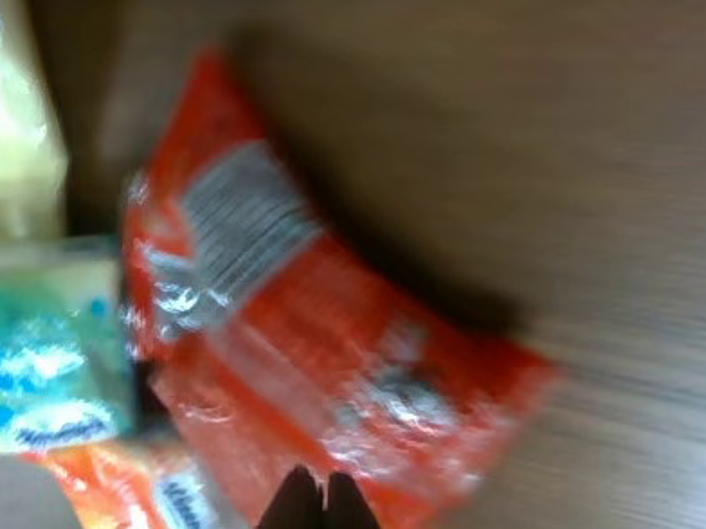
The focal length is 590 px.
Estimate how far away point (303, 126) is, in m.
0.16
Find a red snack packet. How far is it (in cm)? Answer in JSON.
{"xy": [319, 376], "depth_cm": 13.4}
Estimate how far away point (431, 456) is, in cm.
13.5
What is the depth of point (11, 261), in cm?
17.6
